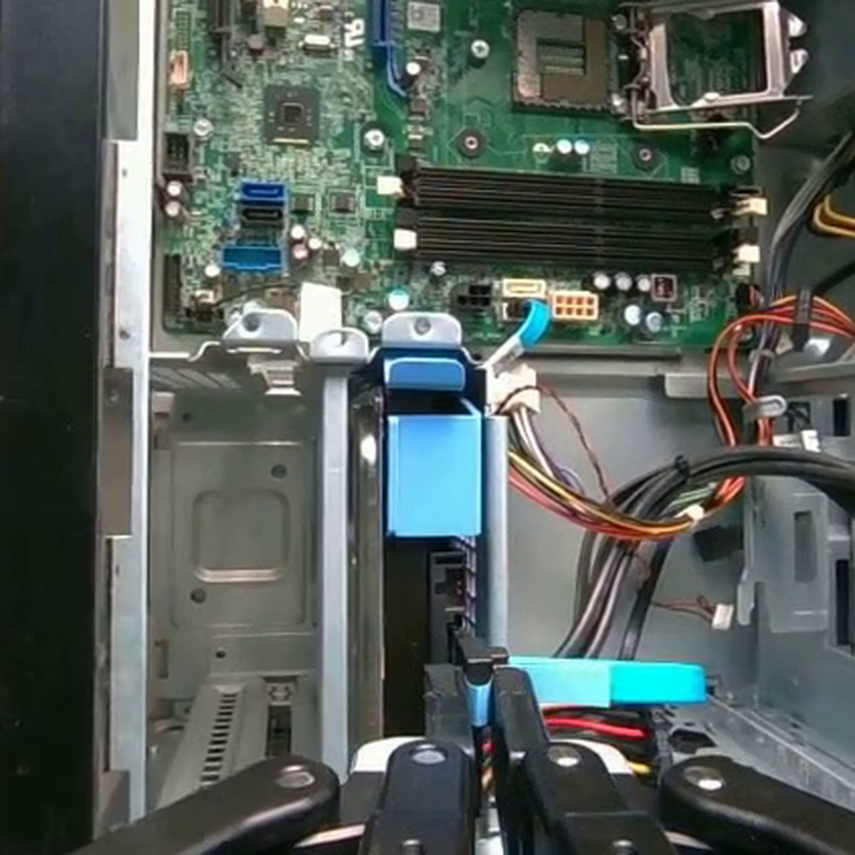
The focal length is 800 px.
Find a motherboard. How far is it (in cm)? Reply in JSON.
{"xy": [401, 130], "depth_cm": 32.2}
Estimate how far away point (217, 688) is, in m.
0.303
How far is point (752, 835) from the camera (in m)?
0.098
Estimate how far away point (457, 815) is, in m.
0.098
